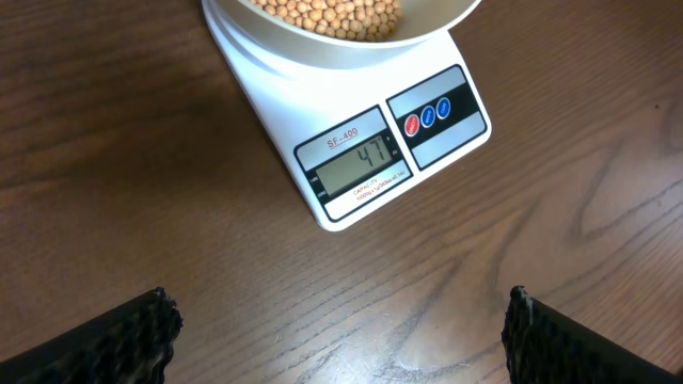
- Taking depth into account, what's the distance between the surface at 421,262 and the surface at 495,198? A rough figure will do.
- 81 millimetres.
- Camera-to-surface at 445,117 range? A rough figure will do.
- 249 millimetres.
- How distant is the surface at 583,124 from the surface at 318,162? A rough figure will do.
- 245 millimetres.
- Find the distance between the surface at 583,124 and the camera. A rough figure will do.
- 303 millimetres.
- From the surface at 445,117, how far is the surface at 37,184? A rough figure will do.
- 260 millimetres.
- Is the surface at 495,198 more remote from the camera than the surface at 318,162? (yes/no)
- Yes.
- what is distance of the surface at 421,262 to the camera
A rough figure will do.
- 251 millimetres.
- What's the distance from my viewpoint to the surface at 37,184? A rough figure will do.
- 198 millimetres.
